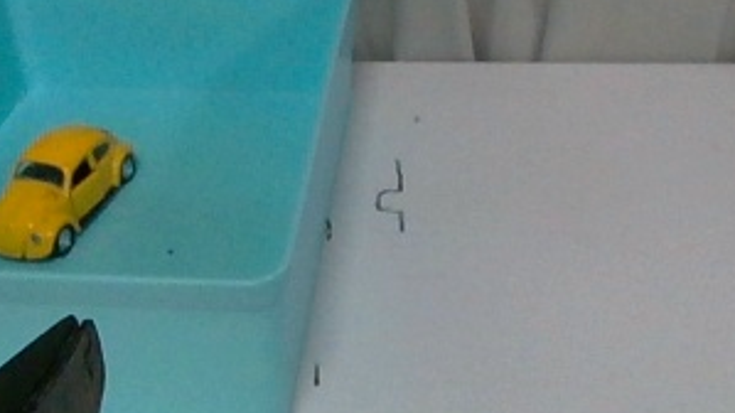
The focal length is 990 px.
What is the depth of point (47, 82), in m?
0.638
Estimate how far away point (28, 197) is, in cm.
49.9
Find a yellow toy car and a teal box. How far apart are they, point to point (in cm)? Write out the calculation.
Yellow toy car: at (74, 168), depth ≈ 51.0 cm
Teal box: at (205, 92), depth ≈ 64.3 cm
Difference in the image plane ≈ 6.1 cm
Depth difference = 64.3 - 51.0 = 13.3 cm
Total distance = sqrt(difference in the image plane^2 + depth difference^2) = sqrt(6.1^2 + 13.3^2) = 14.6 cm
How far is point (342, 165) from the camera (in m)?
0.591
